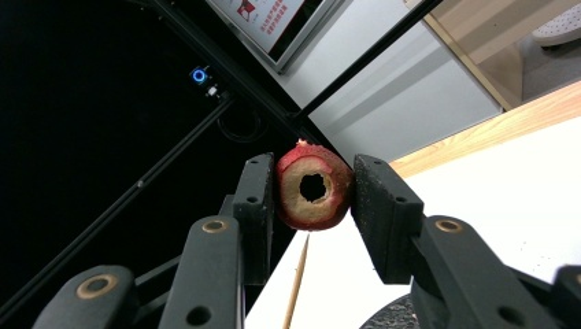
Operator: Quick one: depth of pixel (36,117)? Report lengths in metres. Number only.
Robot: 1.11
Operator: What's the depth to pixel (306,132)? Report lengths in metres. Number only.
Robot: 1.62
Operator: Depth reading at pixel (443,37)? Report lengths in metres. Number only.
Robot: 1.27
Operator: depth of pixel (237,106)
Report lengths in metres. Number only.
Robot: 1.57
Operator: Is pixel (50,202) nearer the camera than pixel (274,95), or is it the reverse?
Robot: pixel (50,202)
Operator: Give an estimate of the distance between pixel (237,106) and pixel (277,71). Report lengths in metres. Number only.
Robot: 0.34
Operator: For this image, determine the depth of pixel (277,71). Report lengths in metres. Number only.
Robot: 1.71
